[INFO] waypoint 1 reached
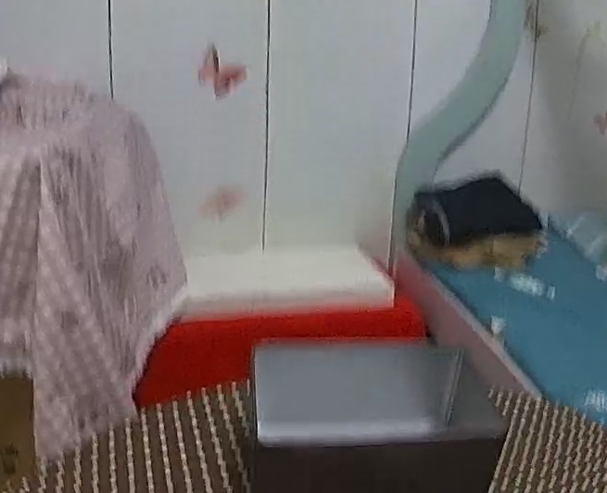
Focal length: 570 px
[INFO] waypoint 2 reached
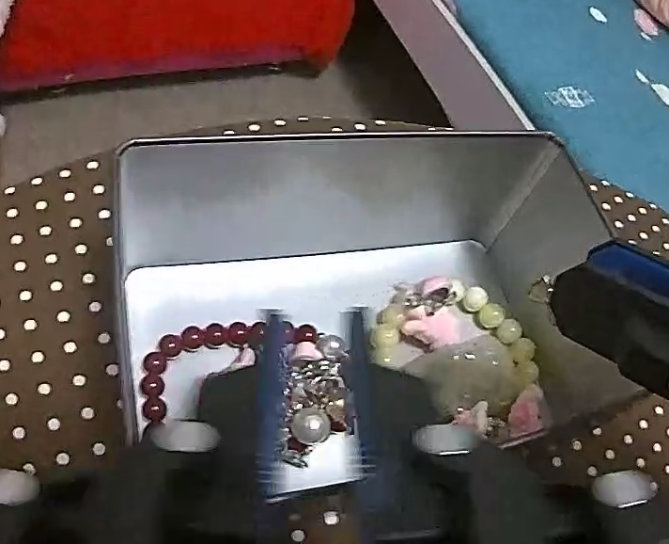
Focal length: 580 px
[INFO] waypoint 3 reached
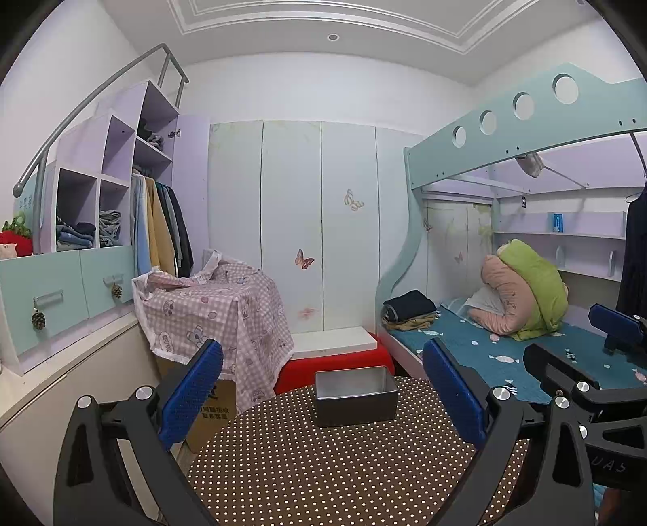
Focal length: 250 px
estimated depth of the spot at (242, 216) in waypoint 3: 151 centimetres
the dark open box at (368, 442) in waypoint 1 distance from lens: 28 centimetres
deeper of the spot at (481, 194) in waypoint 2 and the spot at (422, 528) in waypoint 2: the spot at (481, 194) in waypoint 2
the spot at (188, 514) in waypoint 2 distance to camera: 7 centimetres
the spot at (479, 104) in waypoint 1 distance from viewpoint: 157 centimetres
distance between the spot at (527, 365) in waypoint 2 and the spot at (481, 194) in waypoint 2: 6 centimetres
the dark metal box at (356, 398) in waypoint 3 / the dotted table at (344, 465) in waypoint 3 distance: 12 centimetres
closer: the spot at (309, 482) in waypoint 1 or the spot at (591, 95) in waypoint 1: the spot at (309, 482) in waypoint 1
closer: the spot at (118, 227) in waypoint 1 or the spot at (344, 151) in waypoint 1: the spot at (118, 227) in waypoint 1
